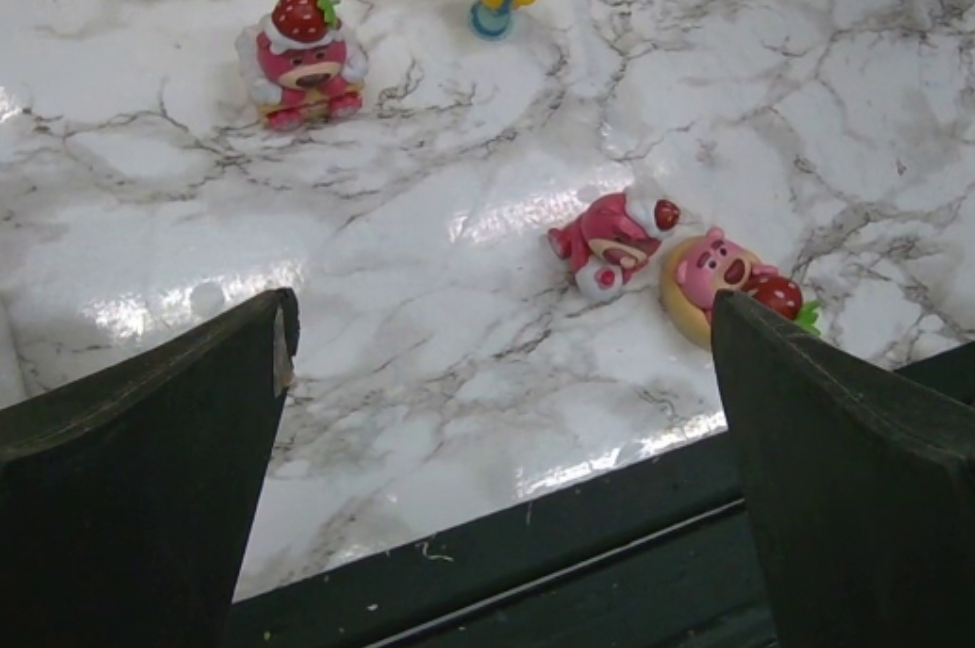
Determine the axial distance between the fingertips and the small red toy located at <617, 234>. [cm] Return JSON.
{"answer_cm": 12.1}

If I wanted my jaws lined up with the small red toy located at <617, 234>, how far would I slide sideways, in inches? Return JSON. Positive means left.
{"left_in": -1.7}

